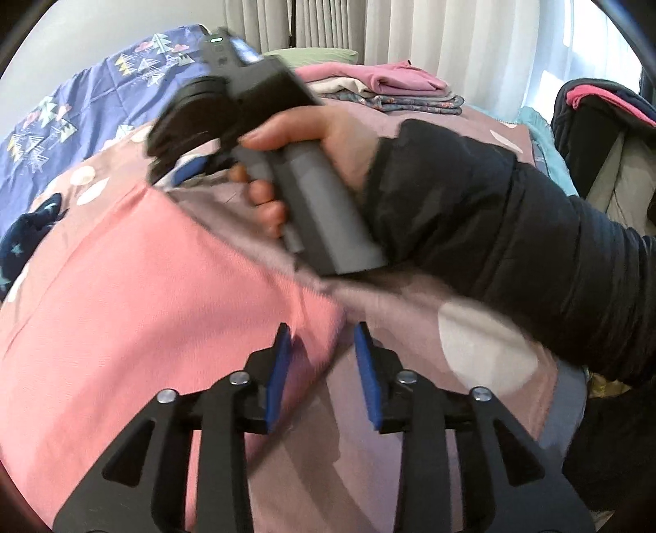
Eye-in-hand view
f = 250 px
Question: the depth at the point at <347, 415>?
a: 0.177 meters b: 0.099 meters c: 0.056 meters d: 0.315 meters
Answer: b

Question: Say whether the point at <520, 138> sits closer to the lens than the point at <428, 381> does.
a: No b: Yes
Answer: a

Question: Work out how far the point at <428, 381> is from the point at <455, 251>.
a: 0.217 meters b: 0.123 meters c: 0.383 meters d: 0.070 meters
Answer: d

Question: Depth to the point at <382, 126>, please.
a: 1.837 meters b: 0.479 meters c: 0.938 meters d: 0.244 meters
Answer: d

